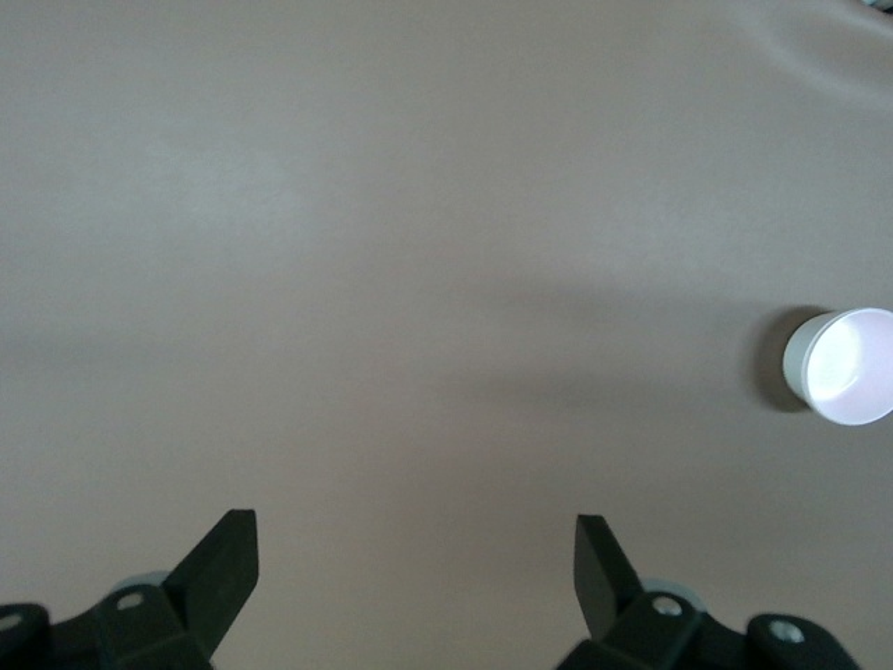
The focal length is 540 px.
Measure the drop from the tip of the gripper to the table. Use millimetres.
378mm.

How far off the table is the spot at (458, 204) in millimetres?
0mm.

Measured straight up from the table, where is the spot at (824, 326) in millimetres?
26mm.

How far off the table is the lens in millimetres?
530mm.

